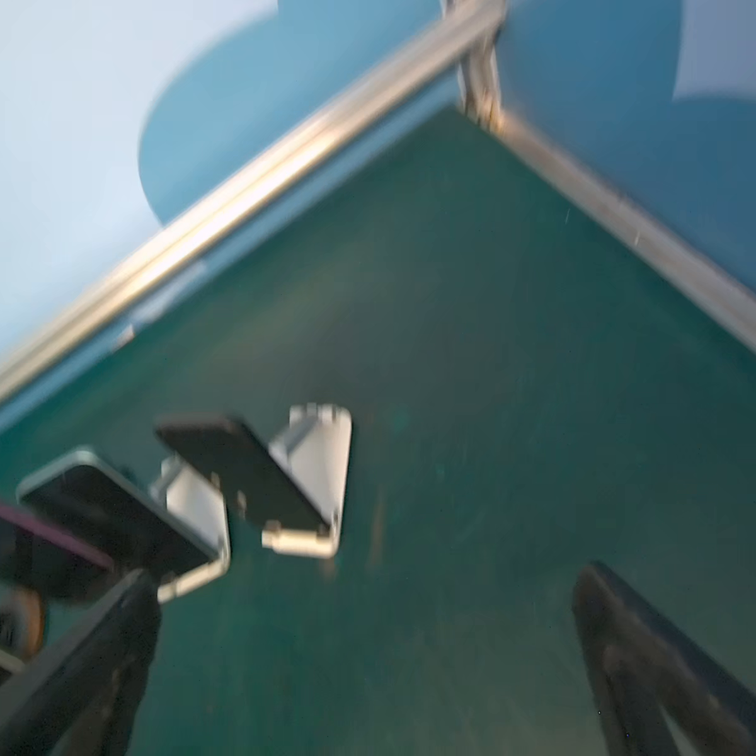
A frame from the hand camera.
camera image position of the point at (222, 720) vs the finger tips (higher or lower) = Lower.
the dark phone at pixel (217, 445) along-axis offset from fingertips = 16 centimetres.
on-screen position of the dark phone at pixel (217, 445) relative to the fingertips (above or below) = Above.
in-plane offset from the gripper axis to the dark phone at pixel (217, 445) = Left: 9 centimetres and down: 8 centimetres.
